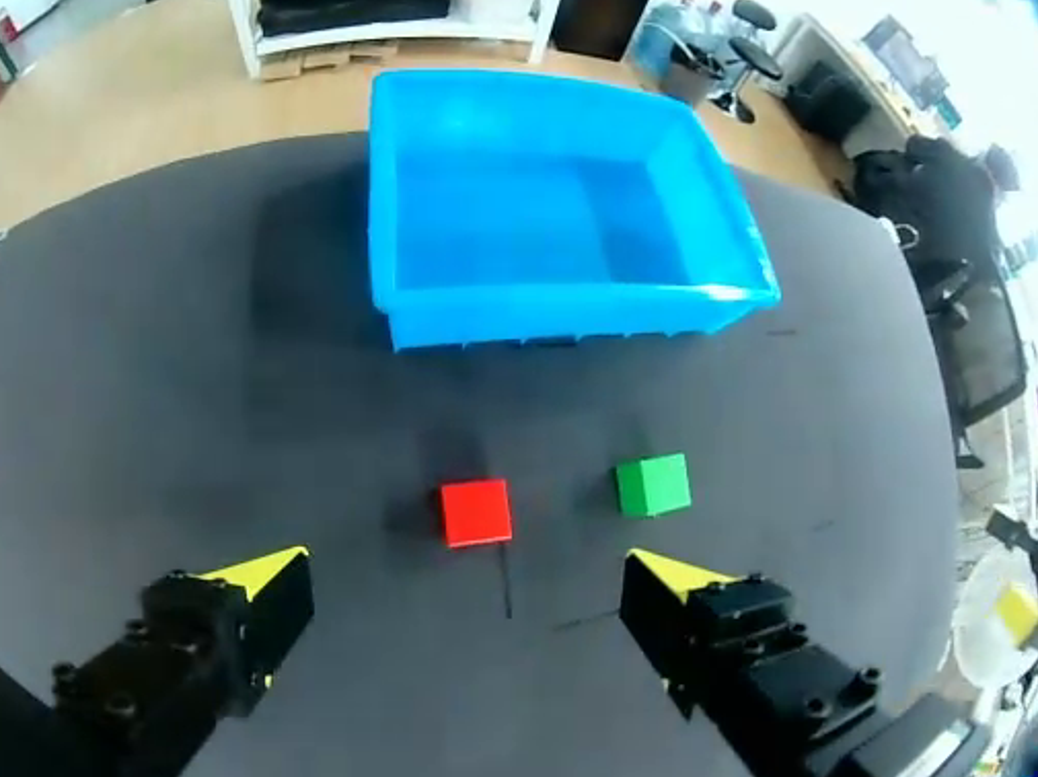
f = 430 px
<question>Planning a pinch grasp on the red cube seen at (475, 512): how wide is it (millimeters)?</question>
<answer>34 mm</answer>
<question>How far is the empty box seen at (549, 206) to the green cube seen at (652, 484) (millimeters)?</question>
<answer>192 mm</answer>
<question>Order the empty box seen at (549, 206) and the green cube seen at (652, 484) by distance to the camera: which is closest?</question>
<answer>the green cube</answer>
